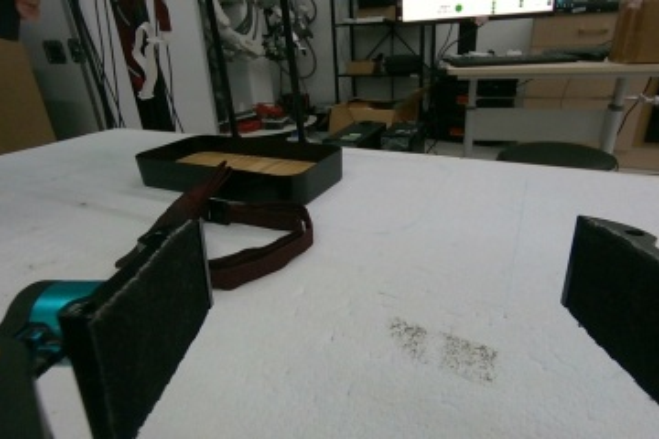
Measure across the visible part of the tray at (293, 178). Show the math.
Actual span ~ 20.2 cm
Edges: (137, 163), (340, 173)
Span in pixels = sqrt((340 - 137)**2 + (173 - 163)**2) = 203 px
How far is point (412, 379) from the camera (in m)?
0.167
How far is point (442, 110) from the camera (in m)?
2.754
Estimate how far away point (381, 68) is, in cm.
301.2
